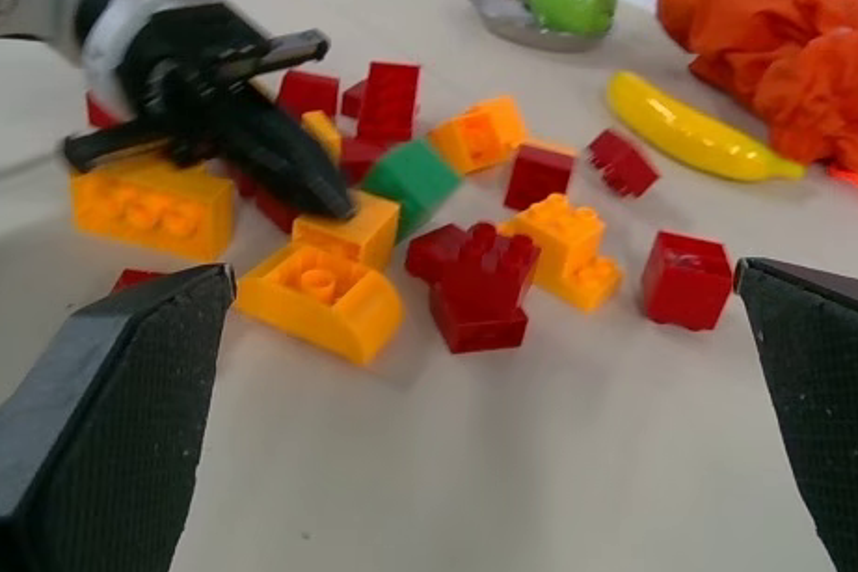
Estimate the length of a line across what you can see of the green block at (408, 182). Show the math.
Physical size: about 3.5 cm
Endpoints: (385, 153), (433, 213)
Apparent size = sqrt((433 - 385)^2 + (213 - 153)^2) = 77 px
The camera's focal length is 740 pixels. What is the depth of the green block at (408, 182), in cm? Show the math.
Depth = focal length * physical size / apparent size = 740 * 3.5 / 77 = 33.6 cm
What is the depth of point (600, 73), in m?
0.62
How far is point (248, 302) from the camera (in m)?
0.28
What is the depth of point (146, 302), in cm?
8.0
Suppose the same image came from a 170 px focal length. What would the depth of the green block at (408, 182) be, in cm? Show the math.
Depth = focal length * physical size / apparent size = 170 * 3.5 / 77 = 7.7 cm
